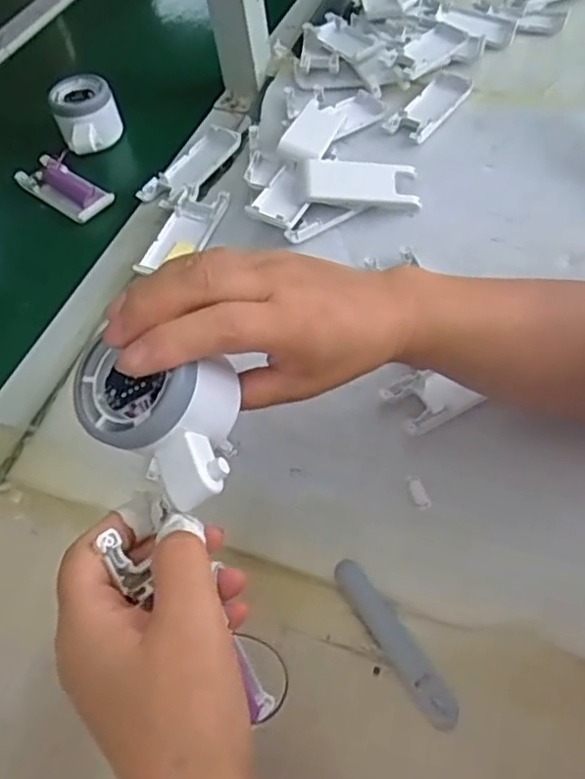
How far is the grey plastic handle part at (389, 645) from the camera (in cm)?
35.9
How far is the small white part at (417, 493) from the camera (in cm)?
40.9
